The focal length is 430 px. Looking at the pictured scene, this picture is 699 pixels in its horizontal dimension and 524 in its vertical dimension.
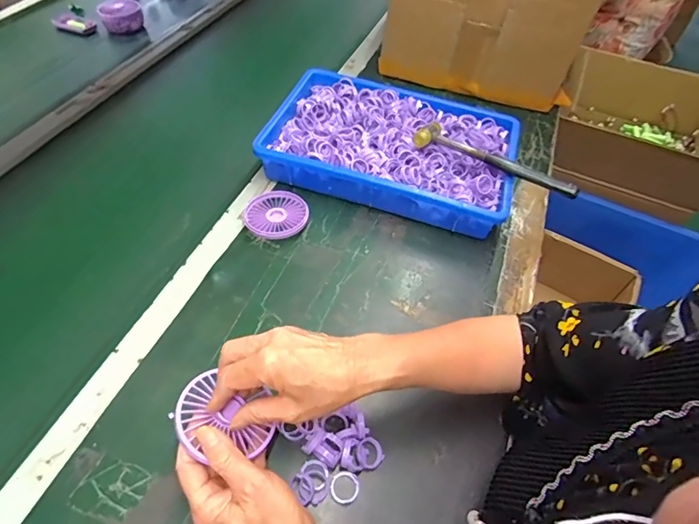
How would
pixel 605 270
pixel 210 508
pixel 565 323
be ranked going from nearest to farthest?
pixel 210 508 → pixel 565 323 → pixel 605 270

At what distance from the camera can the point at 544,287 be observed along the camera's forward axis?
1030mm

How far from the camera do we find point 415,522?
0.416m

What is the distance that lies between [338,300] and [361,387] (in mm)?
197

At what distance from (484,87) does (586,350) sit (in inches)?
24.88

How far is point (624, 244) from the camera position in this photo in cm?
94.6

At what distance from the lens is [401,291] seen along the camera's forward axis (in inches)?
21.89

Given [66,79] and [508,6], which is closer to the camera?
[508,6]

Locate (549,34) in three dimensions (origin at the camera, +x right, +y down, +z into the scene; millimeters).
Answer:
(343, -391, 742)

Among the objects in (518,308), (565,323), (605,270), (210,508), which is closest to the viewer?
(210,508)

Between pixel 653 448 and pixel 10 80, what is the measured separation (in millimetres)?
1170

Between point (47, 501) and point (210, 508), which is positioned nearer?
point (210, 508)

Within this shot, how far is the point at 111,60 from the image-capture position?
96.3cm

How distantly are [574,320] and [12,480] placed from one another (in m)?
0.533

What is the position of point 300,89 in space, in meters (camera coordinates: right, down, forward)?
(-0.081, -0.288, 0.722)

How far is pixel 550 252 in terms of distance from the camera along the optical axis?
3.702 ft

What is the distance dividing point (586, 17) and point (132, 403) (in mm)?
846

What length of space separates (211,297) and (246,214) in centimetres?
13.1

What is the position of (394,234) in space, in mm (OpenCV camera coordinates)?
(64, -39, 613)

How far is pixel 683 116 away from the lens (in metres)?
1.046

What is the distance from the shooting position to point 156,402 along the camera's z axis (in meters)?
0.437

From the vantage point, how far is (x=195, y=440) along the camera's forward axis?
0.361 meters

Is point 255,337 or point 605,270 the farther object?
point 605,270
